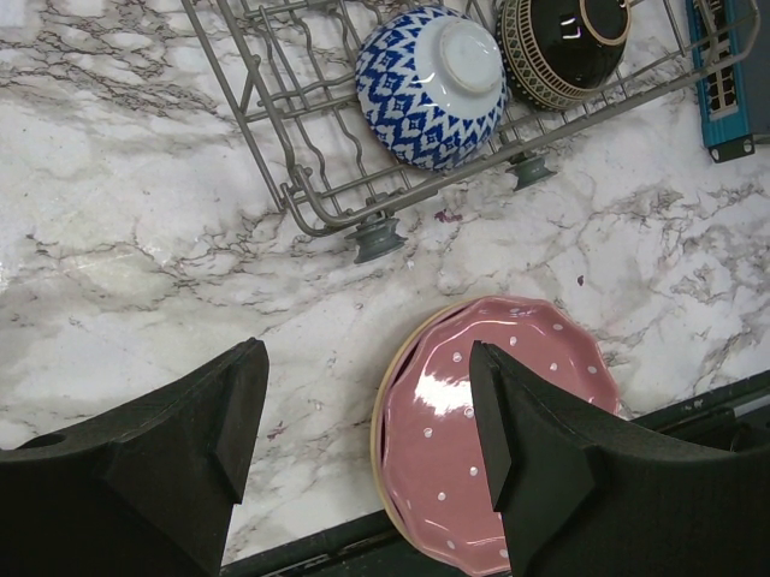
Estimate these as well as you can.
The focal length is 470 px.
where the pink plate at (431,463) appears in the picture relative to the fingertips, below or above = Below.
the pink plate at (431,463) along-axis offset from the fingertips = 4 cm.
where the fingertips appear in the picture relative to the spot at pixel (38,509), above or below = Above.
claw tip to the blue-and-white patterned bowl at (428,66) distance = 22 cm.
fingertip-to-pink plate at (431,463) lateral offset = Right by 4 cm.
